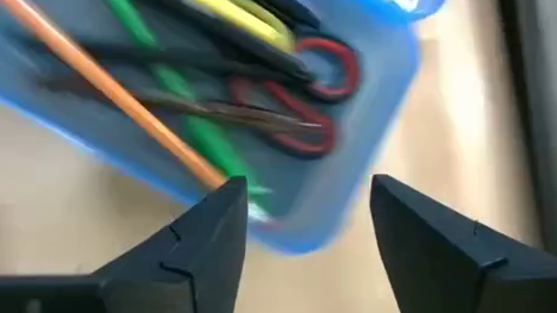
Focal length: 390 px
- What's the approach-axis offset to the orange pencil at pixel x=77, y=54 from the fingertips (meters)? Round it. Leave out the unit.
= 0.07
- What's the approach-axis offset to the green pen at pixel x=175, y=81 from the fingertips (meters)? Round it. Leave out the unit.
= 0.09
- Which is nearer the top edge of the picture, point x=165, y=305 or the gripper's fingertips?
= the gripper's fingertips
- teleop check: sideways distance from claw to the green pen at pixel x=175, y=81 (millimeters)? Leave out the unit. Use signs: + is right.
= -63
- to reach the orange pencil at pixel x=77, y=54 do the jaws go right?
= no
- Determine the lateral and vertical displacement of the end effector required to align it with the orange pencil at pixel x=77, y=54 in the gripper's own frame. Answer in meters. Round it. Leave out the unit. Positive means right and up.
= [-0.10, 0.03]
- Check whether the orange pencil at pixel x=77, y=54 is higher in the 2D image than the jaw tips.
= yes
